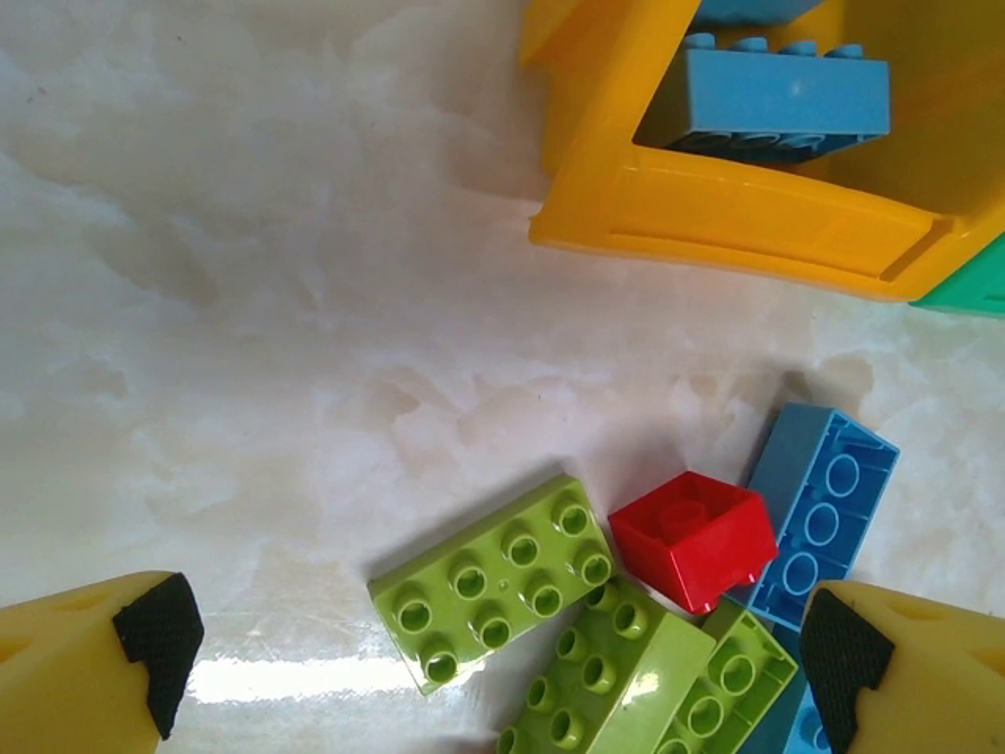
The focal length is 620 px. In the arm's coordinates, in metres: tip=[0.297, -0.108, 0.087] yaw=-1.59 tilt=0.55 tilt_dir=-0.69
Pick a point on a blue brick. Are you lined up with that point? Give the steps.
Blue brick: at (770, 102)
Going straight down, the gripper lands at: (396, 501)
Gap right in the image ≈ 0.087 m
Gap up in the image ≈ 0.102 m
Image right, in the arm's axes = (cos(yaw), sin(yaw)) = (cos(-1.59), sin(-1.59)) = (-0.019, -1.000)
Image up, in the arm's axes = (-sin(yaw), cos(yaw)) = (1.000, -0.019)
Move = gap right * image right + gap up * image up = 0.087 * (-0.019, -1.000) + 0.102 * (1.000, -0.019) = (0.100, -0.089) m
Goal = tip + move = (0.297, -0.108) + (0.100, -0.089) = (0.397, -0.197) m
Distance to move = sqrt(0.100^2 + (-0.089)^2) = 0.134 m
Lined up (within 0.02 m)? 0.134 >= 0.02, so no
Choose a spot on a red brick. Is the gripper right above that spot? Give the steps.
Red brick: at (694, 539)
Going straight down, the gripper lands at: (396, 501)
Gap right in the image ≈ 0.070 m
Gap up in the image ≈ -0.009 m
Image right, in the arm's axes = (cos(yaw), sin(yaw)) = (cos(-1.59), sin(-1.59)) = (-0.019, -1.000)
Image up, in the arm's axes = (-sin(yaw), cos(yaw)) = (1.000, -0.019)
Move = gap right * image right + gap up * image up = 0.070 * (-0.019, -1.000) + (-0.009) * (1.000, -0.019) = (-0.010, -0.070) m
Goal = tip + move = (0.297, -0.108) + (-0.010, -0.070) = (0.287, -0.178) m
Distance to move = sqrt((-0.010)^2 + (-0.070)^2) = 0.071 m
Lined up (within 0.02 m)? 0.071 >= 0.02, so no
